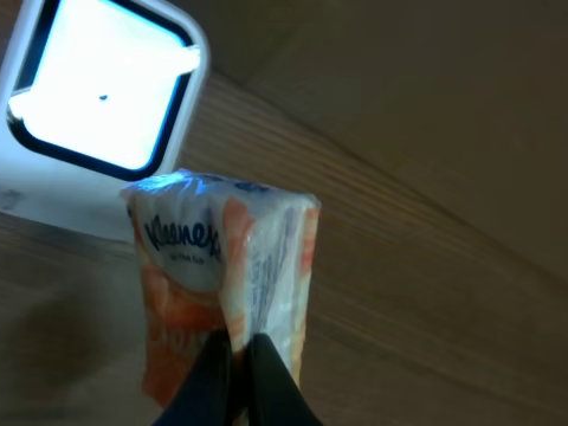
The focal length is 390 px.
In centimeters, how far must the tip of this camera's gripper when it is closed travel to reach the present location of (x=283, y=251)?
2.7

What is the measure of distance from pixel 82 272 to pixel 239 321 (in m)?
0.171

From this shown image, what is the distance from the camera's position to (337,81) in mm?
290

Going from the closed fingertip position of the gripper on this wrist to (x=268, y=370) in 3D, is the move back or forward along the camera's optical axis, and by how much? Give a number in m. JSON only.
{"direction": "back", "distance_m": 0.023}

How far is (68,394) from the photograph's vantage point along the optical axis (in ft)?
0.664

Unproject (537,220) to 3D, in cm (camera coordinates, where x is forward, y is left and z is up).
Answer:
(41.1, -25.3, -0.8)

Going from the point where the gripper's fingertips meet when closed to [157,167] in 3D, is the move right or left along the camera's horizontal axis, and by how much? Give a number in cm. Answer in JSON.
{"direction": "left", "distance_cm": 5.2}

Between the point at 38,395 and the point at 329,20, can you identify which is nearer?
the point at 38,395

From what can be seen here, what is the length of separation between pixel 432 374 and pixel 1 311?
0.352 meters

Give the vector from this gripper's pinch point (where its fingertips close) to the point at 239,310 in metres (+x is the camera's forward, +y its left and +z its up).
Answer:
(-0.009, 0.000, 0.013)

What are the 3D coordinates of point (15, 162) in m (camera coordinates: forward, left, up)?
(0.156, 0.117, 0.022)

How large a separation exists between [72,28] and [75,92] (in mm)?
28

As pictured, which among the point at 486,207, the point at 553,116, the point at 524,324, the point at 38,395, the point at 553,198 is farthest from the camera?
the point at 524,324

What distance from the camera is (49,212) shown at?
18.7 centimetres

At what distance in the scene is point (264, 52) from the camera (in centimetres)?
27.3

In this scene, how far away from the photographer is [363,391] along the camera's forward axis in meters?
0.321

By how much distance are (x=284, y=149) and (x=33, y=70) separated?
19.4cm

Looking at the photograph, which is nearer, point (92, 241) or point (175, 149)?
point (175, 149)

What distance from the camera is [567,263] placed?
1.589ft

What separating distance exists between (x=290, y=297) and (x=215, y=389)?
0.042 meters

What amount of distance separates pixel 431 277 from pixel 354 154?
14.4 centimetres

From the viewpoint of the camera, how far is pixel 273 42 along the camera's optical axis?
0.862 ft

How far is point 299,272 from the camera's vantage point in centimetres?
10.6

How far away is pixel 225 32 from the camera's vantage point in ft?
0.855

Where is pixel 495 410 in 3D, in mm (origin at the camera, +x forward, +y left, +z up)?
(413, -213, -200)

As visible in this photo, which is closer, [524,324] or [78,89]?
[78,89]

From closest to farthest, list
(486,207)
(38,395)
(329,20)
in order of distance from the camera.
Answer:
(38,395)
(329,20)
(486,207)
